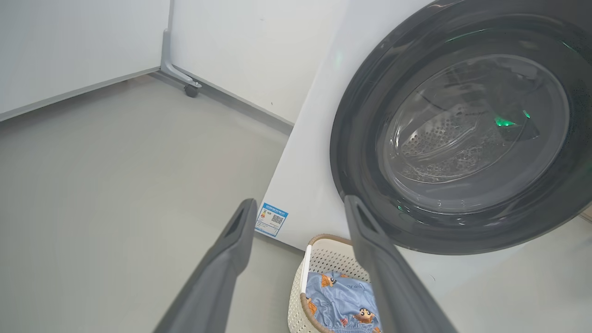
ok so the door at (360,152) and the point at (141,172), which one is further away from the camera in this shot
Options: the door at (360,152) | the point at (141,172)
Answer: the point at (141,172)
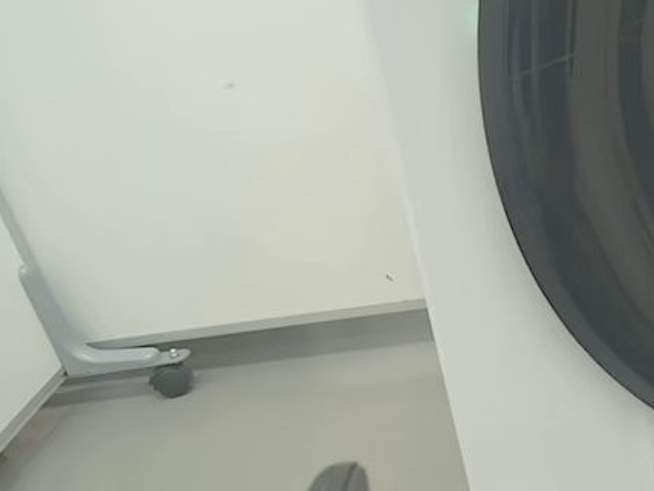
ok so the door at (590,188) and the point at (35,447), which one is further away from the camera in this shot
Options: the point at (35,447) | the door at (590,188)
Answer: the point at (35,447)
